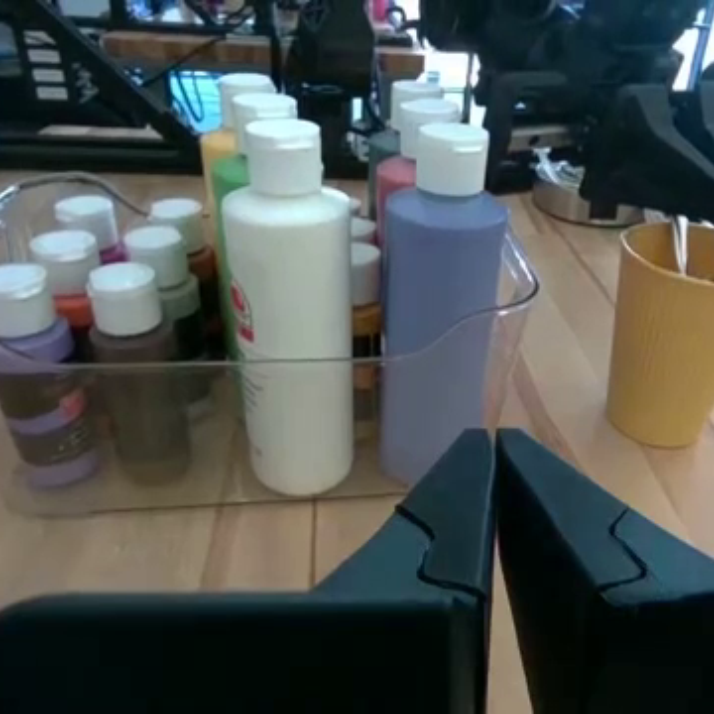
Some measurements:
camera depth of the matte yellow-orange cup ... 30.2 cm
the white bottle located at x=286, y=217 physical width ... 4.5 cm
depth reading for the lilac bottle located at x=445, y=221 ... 24.2 cm
